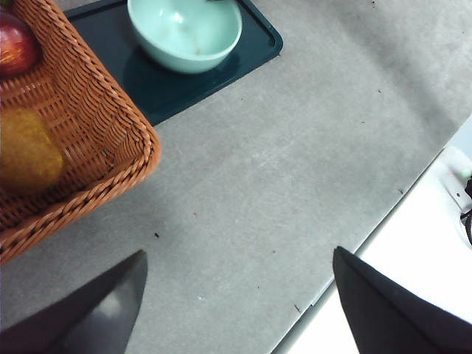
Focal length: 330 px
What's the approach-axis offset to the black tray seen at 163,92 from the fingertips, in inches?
11.2 inches
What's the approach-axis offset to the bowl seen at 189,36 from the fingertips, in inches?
13.8 inches
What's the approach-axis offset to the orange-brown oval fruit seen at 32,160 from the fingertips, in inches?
5.6 inches
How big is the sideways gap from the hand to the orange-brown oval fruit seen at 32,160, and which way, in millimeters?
left: 163 millimeters
